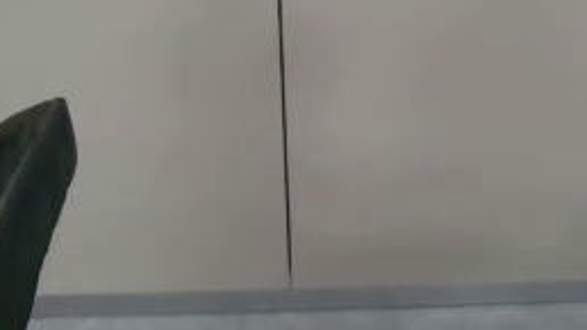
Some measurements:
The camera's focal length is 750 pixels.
Pixel (183,149) — depth? Measure in inches. Roughly is fine. Reply in plain English.
Answer: That's 26 inches.
What's the range from the camera to pixel (428,78)? Measure in inches. Roughly is fine. Reply in plain English.
Answer: About 24 inches from the camera.
How far away does pixel (310,235) sit from the point where this was shot? Measure in inches. Roughly is fine. Reply in plain English.
Answer: 29 inches.
Tell me how far into the scene pixel (62,33) sits, measured from the camera. Measure in inches. Roughly is fine. Reply in plain English.
Answer: 22 inches, roughly.
How far is pixel (62,33) located from pixel (497,224)? Measure in inches. Roughly is fine. Reply in plain English.
Answer: roughly 17 inches
How far is pixel (92,55) located from pixel (310,235)? Measure in inches. Roughly is fine. Reply in plain English.
Answer: That's roughly 11 inches.
Depth of pixel (117,105) from the viewer? Measure in inches. Roughly is fine. Reply in plain English.
Answer: Pixel (117,105) sits about 24 inches away.
